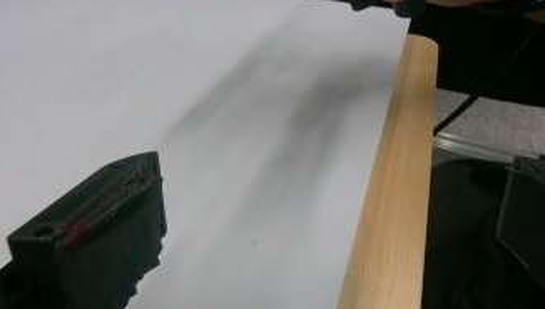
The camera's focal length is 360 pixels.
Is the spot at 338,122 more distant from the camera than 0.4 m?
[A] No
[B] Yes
A
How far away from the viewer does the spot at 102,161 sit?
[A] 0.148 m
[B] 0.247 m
B
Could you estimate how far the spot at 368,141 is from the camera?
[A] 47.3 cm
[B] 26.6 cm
B
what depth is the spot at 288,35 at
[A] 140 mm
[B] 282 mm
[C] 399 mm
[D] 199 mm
C
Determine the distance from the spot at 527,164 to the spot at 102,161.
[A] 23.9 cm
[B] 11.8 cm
A
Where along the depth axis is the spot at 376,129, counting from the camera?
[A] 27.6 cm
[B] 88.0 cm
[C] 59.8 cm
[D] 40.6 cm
A
